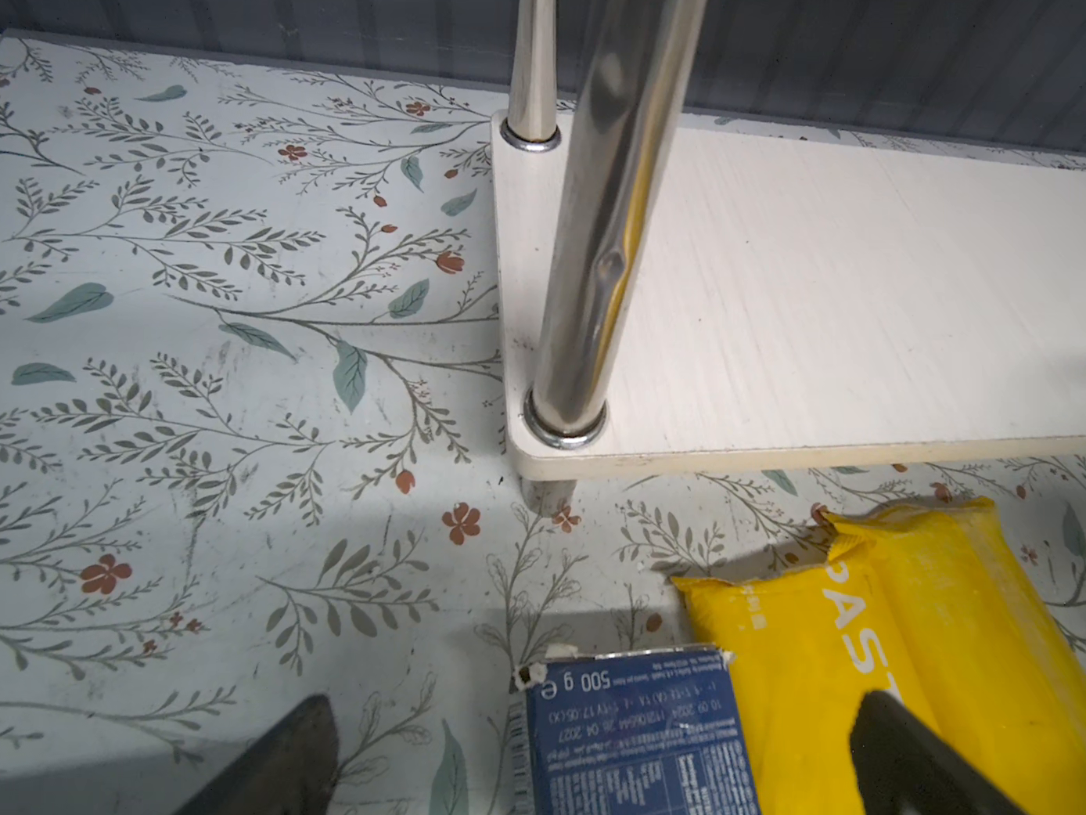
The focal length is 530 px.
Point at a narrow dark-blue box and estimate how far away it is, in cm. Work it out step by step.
Location: (638, 810)
Edge pixels: (515, 777), (750, 768)
Apparent span = sqrt((750 - 515)^2 + (777 - 768)^2) = 235 px
True span ≈ 7.5 cm
Distance from the camera = focal length * true span / apparent span = 530 * 7.5 / 235 = 16.9 cm
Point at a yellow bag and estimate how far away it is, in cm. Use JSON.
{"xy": [919, 614], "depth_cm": 21.4}
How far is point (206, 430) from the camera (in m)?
0.227
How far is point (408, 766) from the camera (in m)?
0.181
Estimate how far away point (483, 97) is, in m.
0.397
